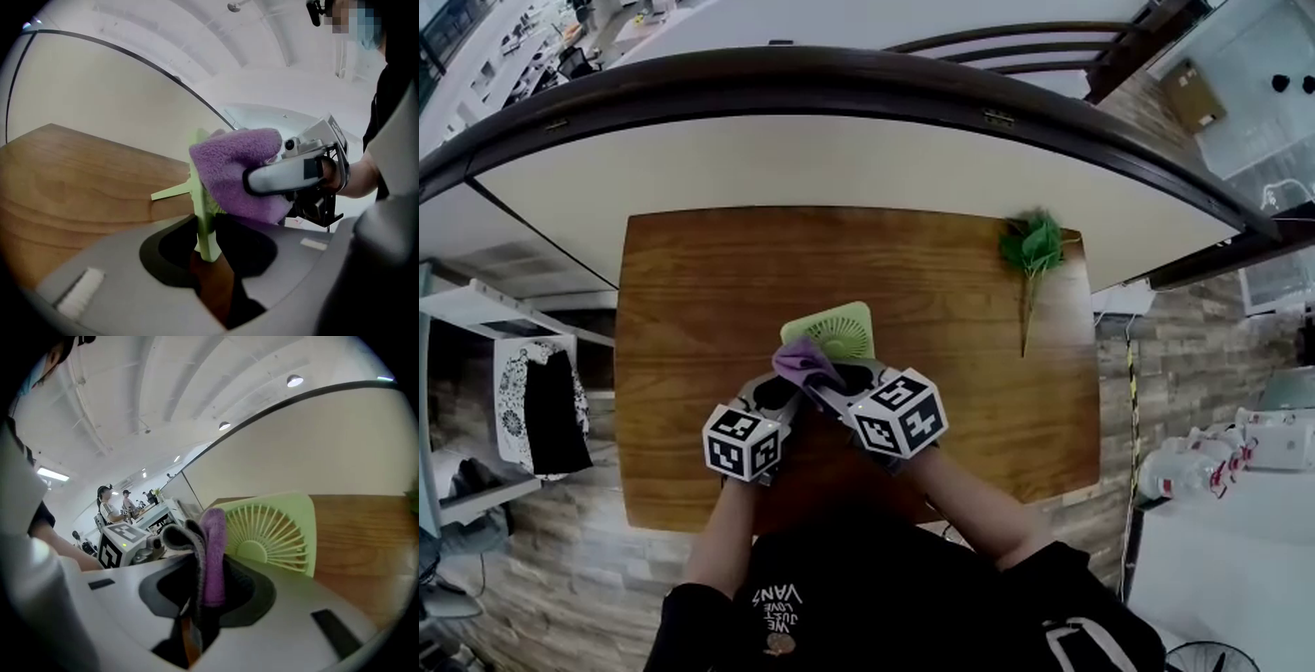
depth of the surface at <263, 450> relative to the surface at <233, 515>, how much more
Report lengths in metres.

The surface at <263, 450> sits 0.140 metres further back.

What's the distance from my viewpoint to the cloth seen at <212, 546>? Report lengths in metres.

I'd estimate 0.096 metres.

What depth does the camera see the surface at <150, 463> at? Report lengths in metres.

3.421 metres from the camera.

